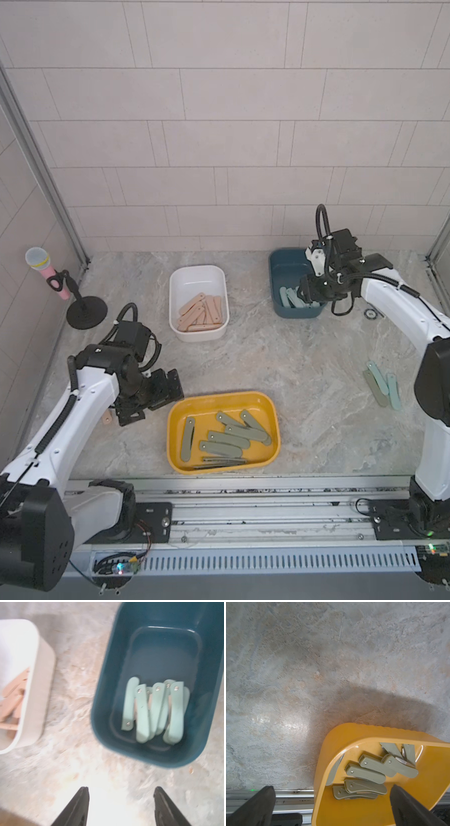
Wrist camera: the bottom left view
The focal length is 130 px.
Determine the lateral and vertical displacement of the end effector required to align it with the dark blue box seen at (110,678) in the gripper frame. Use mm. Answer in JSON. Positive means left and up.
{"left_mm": 20, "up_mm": 44}
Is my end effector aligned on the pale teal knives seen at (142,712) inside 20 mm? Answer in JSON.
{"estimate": false}
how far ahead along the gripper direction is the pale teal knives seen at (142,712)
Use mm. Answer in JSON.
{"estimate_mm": 147}
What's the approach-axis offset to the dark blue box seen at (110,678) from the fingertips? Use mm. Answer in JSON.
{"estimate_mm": 181}
